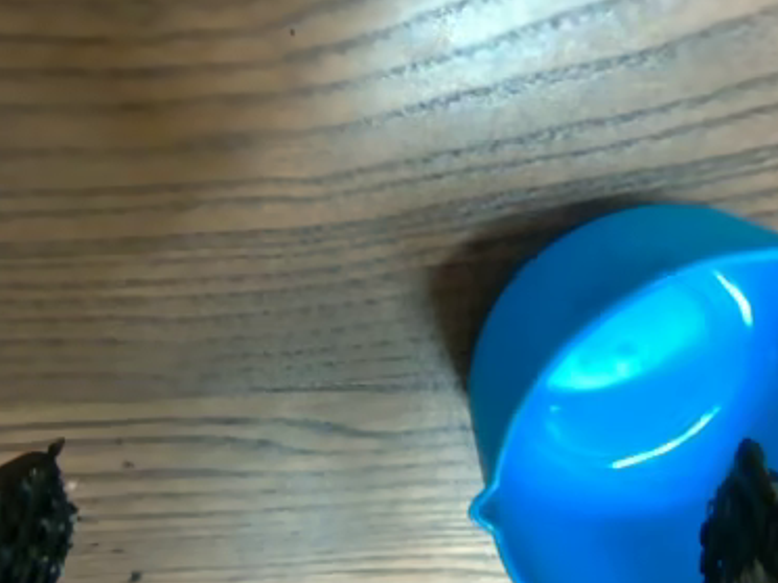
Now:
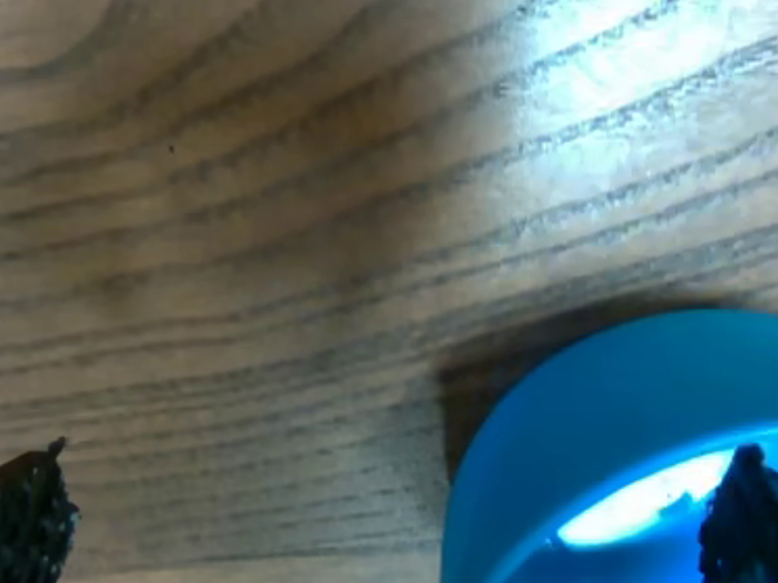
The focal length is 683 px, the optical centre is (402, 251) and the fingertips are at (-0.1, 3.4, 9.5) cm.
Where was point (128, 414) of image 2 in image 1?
[209, 257]
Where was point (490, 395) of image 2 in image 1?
[512, 263]
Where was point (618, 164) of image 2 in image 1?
[632, 93]
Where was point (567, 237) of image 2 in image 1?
[588, 145]
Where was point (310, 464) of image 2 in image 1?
[358, 312]
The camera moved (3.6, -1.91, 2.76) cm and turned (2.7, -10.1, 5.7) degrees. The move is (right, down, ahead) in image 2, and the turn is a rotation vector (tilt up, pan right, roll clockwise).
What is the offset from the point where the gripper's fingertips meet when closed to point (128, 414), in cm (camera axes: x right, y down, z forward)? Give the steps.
Match in image 1: (209, 257)
Lens distortion: small
Without the rotation = (209, 257) rotated by (-2.7, 10.1, -5.7) degrees = (337, 301)
Parallax in x = 337 - 128 = 209 px
Pixels from centre = 337 - 402 = -65 px
Depth = (focal length * move right - pixels from centre * move ahead) / parallax = (683 * 3.6 - (-65) * 2.76) / 209 = (2458.8 - (-179.4)) / 209 = 2638.2 / 209 = 12.6 cm
Right of the camera = (x - centre x) * depth / focal length = (128 - 402) * 12.6 / 683 = -5.1 cm
Down from the camera = (y - centre y) * depth / focal length = (414 - 251) * 12.6 / 683 = 3.0 cm
From the fingertips = (right, down, depth) - fingertips = (-5.1, 3.0, 12.6) - (-0.1, 3.4, 9.5) = (-5.0, -0.4, 3.1) cm
Between the fingers? no
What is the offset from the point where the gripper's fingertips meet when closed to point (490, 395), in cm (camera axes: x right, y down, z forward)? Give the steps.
Match in image 1: (512, 263)
Lens distortion: small
Without the rotation = (512, 263) rotated by (-2.7, 10.1, -5.7) degrees = (643, 279)
Parallax in x = 643 - 490 = 153 px
Pixels from centre = 643 - 402 = 241 px
Depth = (focal length * move right - pixels from centre * move ahead) / parallax = (683 * 3.6 - 241 * 2.76) / 153 = (2458.8 - 665.16) / 153 = 1793.64 / 153 = 11.7 cm
Right of the camera = (x - centre x) * depth / focal length = (490 - 402) * 11.7 / 683 = 1.5 cm
Down from the camera = (y - centre y) * depth / focal length = (395 - 251) * 11.7 / 683 = 2.5 cm
From the fingertips = (right, down, depth) - fingertips = (1.5, 2.5, 11.7) - (-0.1, 3.4, 9.5) = (1.6, -0.9, 2.2) cm
Between the fingers? no
